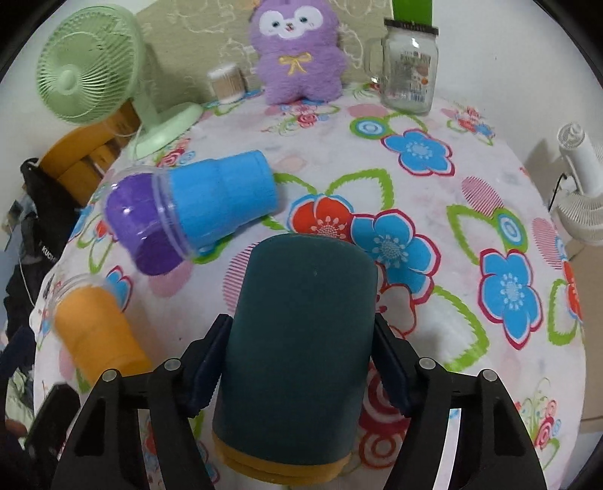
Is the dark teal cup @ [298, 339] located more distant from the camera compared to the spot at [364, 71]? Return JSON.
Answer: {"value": false}
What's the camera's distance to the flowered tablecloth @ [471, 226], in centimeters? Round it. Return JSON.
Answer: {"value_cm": 16}
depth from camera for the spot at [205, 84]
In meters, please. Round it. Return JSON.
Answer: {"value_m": 0.34}
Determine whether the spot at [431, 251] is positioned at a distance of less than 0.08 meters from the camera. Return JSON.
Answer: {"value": false}
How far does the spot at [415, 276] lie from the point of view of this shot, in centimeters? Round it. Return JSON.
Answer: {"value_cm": 15}
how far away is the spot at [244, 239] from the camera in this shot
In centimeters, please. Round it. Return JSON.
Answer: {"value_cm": 18}
